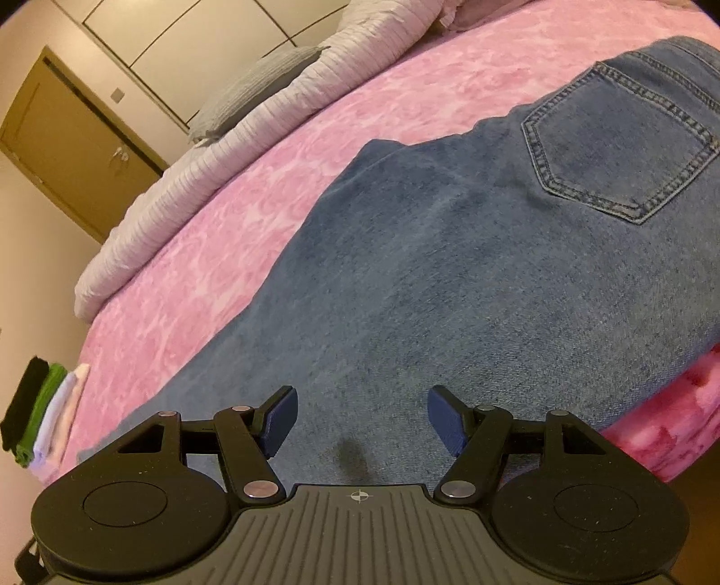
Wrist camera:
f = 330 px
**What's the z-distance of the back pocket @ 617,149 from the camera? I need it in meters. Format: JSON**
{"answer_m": 0.141}

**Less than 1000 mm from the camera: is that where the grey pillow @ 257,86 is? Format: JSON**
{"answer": true}

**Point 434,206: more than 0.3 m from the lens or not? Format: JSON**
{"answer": false}

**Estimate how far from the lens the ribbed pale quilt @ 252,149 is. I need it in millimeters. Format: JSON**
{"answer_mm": 707}

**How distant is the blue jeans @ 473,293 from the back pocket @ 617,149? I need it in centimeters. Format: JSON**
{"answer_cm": 13.4}

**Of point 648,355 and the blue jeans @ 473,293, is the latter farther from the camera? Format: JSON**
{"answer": true}

